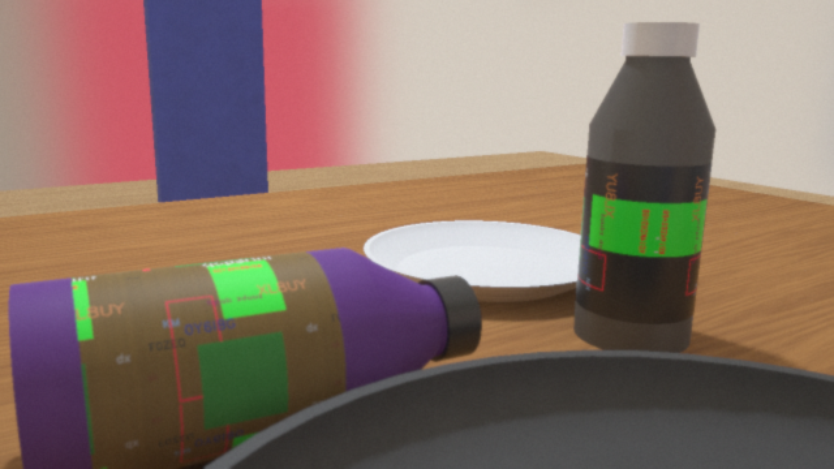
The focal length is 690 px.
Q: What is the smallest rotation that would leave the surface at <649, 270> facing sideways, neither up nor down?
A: 0°
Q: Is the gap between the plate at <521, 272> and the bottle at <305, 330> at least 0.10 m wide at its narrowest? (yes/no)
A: No
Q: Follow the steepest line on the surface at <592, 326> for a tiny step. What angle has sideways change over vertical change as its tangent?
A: 0°
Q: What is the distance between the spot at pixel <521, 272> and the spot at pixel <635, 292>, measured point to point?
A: 0.12 m
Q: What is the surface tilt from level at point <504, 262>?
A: 0°
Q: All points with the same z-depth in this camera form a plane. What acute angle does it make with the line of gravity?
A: 14°
